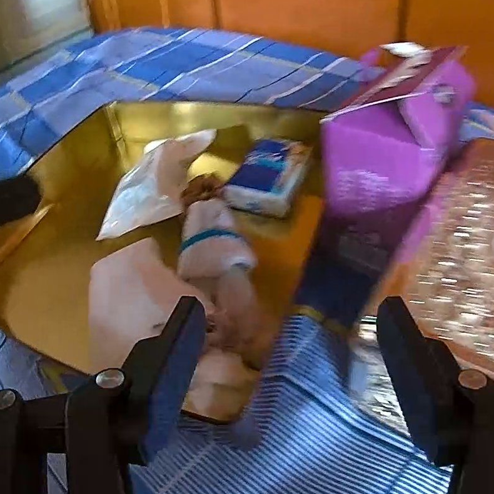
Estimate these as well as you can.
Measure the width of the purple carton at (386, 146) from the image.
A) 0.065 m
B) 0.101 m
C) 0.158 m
A
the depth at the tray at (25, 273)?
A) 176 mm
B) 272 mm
B
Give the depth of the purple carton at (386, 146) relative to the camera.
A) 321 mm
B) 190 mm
B
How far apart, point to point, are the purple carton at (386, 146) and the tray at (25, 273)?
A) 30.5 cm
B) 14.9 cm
A
